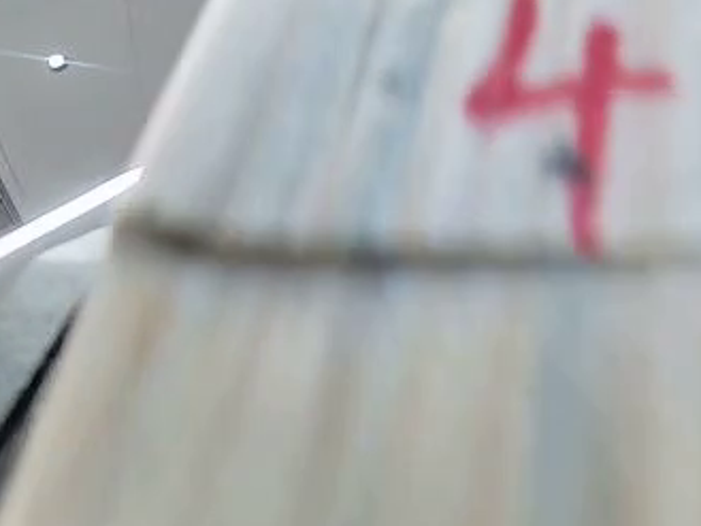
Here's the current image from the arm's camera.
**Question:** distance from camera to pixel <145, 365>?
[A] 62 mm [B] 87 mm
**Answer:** [A] 62 mm

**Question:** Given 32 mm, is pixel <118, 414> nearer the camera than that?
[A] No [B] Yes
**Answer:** [A] No

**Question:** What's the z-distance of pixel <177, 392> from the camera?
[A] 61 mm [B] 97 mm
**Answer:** [A] 61 mm

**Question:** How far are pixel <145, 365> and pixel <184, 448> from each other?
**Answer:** 8 mm

